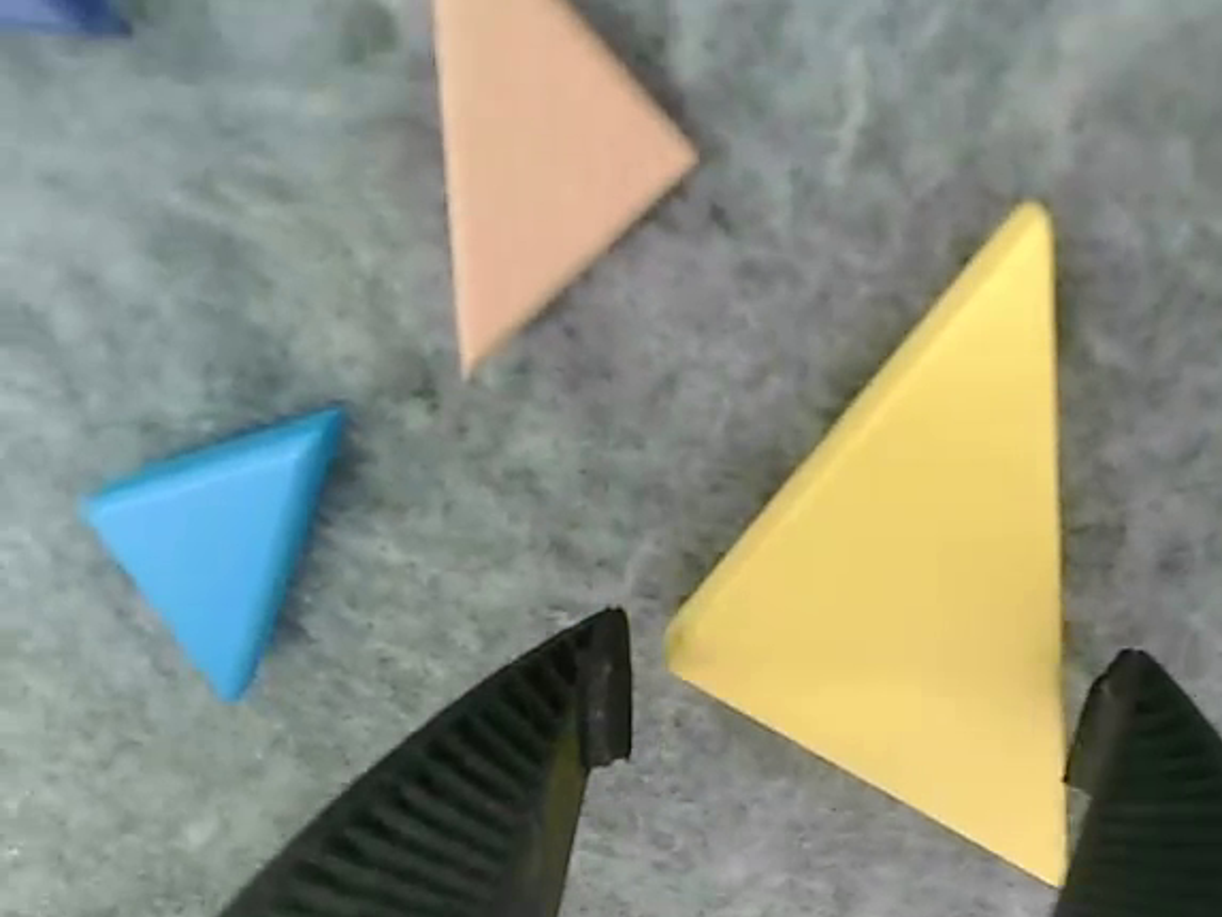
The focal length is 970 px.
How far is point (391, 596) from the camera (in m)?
0.132
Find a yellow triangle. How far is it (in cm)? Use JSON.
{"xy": [926, 587], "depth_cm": 12.3}
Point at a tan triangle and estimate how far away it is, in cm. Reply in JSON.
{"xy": [534, 152], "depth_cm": 10.1}
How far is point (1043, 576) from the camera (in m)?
0.121
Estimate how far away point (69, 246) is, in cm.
11.3
